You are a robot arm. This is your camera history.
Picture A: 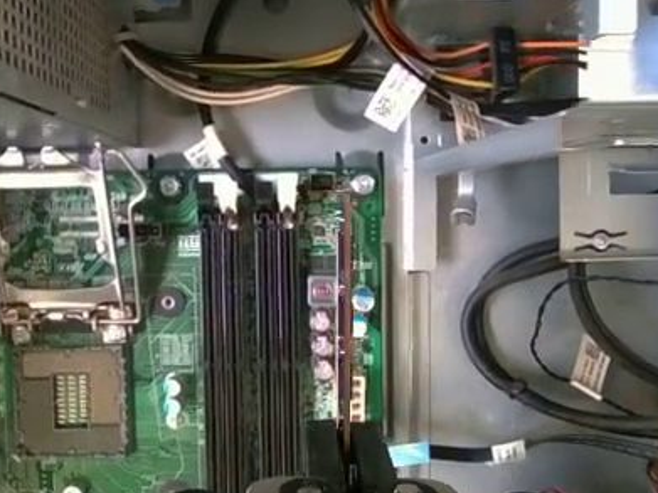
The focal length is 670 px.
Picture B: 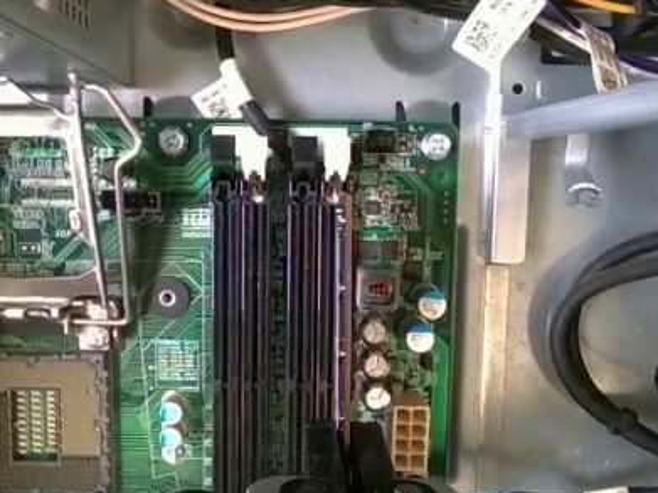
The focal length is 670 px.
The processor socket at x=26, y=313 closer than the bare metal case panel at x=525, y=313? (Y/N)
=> Y
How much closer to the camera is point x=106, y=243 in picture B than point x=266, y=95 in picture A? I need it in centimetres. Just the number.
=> 7.2
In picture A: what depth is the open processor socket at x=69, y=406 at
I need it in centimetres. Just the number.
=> 24.8
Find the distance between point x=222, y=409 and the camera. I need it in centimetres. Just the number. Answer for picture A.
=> 24.7
